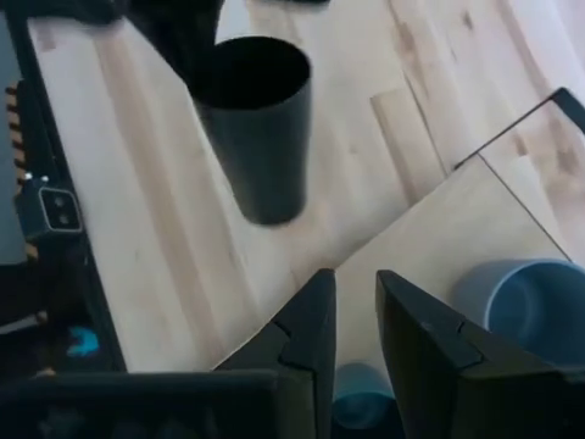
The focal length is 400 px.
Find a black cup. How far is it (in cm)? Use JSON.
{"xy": [249, 85], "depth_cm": 26.9}
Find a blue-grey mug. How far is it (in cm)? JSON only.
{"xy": [539, 303], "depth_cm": 32.4}
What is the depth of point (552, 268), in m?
0.266
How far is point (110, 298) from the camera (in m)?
0.396
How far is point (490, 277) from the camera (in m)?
0.280
